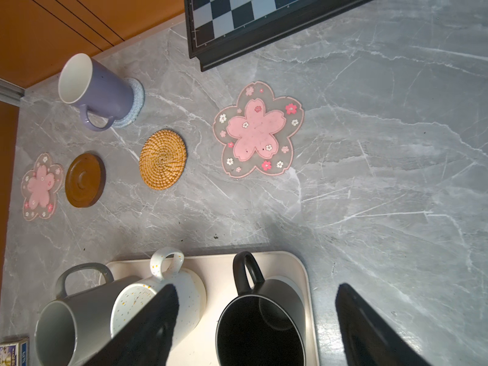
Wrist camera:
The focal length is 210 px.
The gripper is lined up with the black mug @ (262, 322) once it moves 1 centimetre to the right and 20 centimetres down.
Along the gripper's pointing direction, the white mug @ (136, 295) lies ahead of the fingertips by 12 centimetres.
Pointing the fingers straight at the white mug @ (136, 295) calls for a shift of 16 centimetres to the left and 18 centimetres down.
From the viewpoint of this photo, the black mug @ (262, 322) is 28 centimetres away.
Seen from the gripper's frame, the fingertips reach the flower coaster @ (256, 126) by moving 0 centimetres to the right, 1 centimetre up and 27 centimetres forward.
